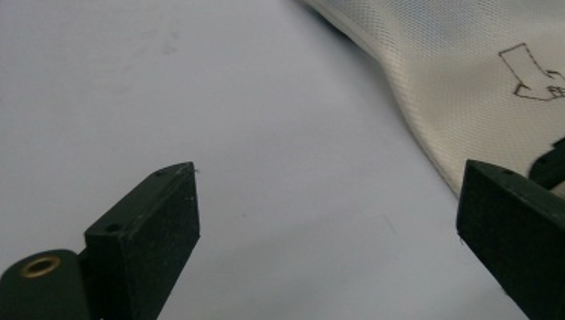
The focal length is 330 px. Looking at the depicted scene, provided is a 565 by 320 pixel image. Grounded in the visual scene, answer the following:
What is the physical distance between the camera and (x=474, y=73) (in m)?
0.259

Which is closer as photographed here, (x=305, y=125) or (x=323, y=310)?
(x=323, y=310)

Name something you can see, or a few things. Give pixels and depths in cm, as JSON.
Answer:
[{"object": "bag", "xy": [465, 46], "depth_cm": 26.8}]

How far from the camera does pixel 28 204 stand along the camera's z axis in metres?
0.178

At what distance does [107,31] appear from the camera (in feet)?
0.917

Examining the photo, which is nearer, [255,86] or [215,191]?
[215,191]

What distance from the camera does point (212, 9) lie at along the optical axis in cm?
31.0

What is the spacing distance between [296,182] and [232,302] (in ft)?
0.246

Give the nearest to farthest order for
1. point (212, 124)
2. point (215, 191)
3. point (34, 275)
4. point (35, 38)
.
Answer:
point (34, 275)
point (215, 191)
point (212, 124)
point (35, 38)

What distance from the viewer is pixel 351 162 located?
20.8 centimetres

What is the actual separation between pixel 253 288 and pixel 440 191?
12.6 cm

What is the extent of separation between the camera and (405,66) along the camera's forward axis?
244mm

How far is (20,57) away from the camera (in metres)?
0.252

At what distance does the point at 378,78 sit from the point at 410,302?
17.1 centimetres

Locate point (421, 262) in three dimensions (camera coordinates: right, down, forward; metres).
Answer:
(0.073, 0.054, 0.170)

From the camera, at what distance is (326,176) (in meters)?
0.200

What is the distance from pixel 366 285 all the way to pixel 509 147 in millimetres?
146

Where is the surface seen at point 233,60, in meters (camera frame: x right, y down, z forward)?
(-0.039, -0.079, 0.265)
